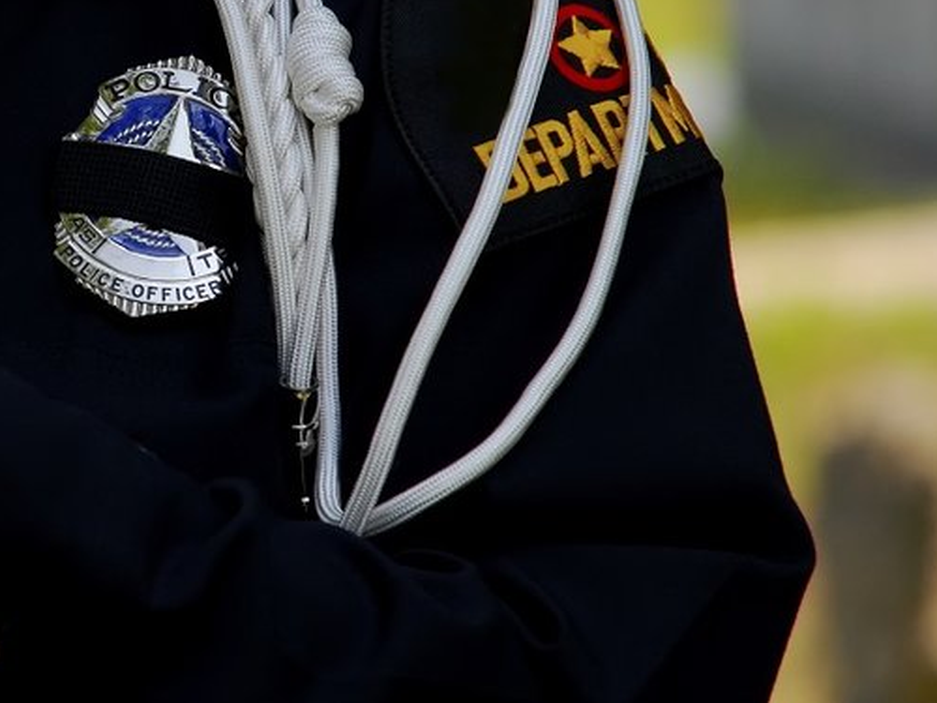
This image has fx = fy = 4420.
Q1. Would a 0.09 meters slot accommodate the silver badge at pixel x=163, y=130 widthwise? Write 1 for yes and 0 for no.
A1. 1

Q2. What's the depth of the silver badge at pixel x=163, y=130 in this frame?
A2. about 1.26 meters

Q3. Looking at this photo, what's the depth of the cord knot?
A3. about 1.24 meters

